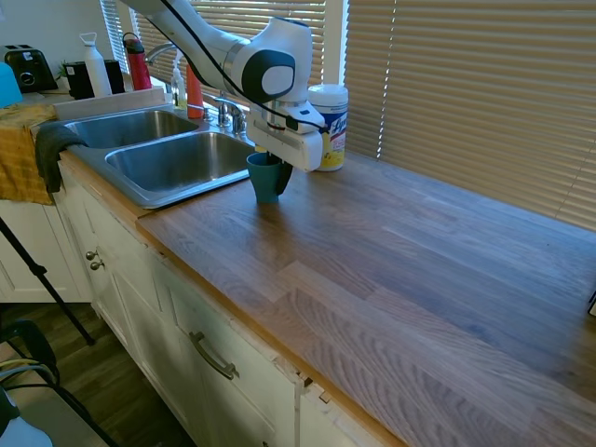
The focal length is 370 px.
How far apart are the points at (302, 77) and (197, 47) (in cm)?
18.1
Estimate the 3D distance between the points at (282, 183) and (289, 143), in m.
0.104
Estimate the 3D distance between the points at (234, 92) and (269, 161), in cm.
21.0
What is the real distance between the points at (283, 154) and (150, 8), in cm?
35.8
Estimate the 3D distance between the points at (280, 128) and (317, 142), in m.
0.079
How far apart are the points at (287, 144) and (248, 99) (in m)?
0.147
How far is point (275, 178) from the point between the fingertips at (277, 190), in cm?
3.0
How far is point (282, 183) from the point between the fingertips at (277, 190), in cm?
3.9
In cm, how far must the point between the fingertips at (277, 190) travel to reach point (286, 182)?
3.9
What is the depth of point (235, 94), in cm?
61.0
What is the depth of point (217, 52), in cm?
59.1
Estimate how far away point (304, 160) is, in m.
0.696
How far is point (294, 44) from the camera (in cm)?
60.6
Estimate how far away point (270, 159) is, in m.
0.787
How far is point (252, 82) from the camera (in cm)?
56.9
